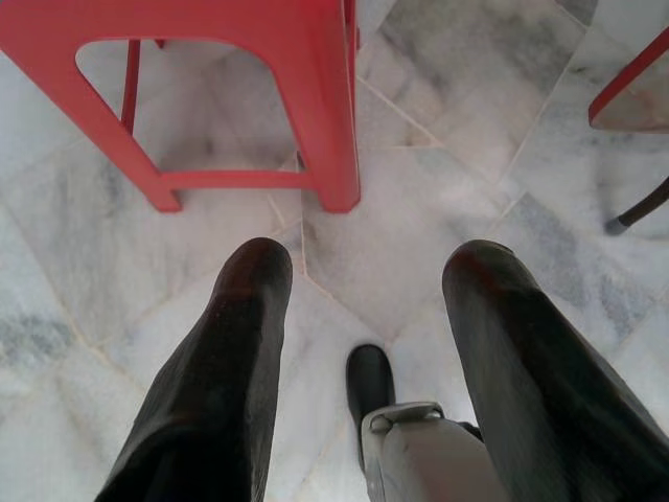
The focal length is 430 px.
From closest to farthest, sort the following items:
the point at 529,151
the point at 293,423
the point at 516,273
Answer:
1. the point at 516,273
2. the point at 293,423
3. the point at 529,151

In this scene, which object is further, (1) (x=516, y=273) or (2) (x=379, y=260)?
(2) (x=379, y=260)

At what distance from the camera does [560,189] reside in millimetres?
700

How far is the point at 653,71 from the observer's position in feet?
1.186

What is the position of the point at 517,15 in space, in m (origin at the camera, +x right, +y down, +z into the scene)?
(0.322, -0.426, 0.748)

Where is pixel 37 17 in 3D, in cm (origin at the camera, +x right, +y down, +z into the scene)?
(-20.1, -15.9, 28.3)

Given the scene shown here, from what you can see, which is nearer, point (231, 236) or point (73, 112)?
point (73, 112)

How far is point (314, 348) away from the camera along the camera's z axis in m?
0.665

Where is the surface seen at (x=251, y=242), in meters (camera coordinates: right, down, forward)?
(-0.020, -0.003, 0.100)

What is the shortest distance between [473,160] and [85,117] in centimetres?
56.0

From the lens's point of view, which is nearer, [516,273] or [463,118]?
[516,273]

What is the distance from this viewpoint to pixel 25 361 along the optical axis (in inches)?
26.44

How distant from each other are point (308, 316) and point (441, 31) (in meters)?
0.548

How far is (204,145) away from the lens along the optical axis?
28.24 inches

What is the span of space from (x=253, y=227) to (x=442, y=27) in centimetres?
48.6

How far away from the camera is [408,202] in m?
0.699

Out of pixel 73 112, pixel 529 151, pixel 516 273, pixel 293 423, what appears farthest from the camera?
pixel 529 151

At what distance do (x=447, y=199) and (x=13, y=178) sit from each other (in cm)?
73.2

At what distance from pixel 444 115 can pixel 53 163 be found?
0.670 meters

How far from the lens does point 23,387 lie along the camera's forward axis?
0.666 m

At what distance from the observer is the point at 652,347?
0.662 metres

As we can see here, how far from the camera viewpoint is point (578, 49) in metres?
0.738

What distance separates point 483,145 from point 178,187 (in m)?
0.493
